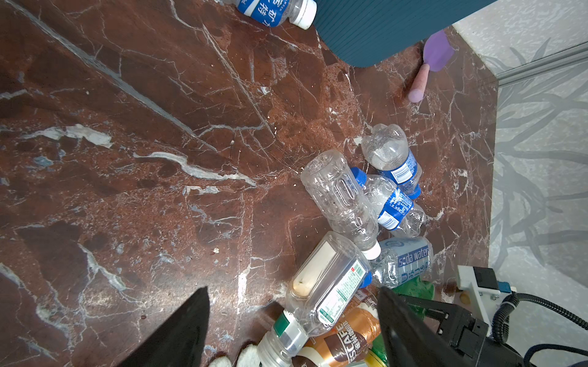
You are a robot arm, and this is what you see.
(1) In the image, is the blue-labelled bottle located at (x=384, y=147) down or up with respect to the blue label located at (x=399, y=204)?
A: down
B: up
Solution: B
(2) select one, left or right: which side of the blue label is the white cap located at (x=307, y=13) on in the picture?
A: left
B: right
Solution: A
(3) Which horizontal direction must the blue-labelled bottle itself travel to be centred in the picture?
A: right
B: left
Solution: B
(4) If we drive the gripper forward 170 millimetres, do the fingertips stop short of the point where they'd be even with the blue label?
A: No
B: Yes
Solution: B
